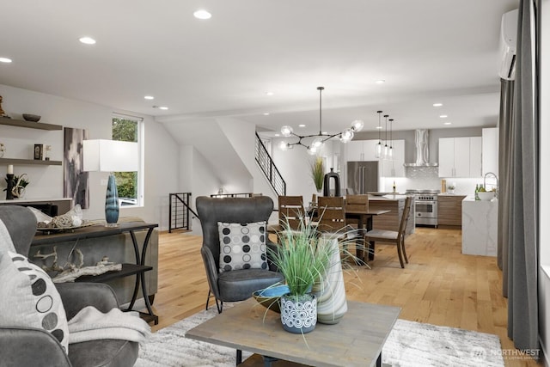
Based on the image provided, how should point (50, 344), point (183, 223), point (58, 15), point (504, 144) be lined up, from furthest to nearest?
point (183, 223)
point (504, 144)
point (58, 15)
point (50, 344)

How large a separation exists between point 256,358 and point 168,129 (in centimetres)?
776

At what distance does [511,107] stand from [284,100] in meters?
3.77

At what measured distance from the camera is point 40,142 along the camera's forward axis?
6672mm

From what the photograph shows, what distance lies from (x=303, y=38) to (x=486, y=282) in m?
3.50

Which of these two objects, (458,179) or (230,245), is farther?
(458,179)

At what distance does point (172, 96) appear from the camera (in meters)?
6.76

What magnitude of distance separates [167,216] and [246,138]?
101 inches

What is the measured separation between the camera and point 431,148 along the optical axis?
10523mm

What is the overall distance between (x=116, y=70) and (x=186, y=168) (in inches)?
178

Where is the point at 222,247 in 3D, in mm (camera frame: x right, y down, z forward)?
(-462, 563, 3498)

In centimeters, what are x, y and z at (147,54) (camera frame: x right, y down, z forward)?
(-145, -146, 454)

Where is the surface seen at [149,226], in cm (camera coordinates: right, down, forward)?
(-109, 37, 347)

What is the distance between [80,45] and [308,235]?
3.62m

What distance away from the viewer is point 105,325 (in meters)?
1.84

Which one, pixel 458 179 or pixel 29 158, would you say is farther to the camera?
pixel 458 179

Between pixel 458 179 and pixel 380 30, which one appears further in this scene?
pixel 458 179

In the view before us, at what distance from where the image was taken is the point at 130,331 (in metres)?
1.85

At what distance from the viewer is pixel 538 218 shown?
106 inches

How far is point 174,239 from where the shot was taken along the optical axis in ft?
26.3

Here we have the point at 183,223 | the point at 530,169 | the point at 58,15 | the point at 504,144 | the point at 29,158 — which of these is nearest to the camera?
the point at 530,169

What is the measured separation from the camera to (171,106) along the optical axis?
764 cm

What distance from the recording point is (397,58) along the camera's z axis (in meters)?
4.62
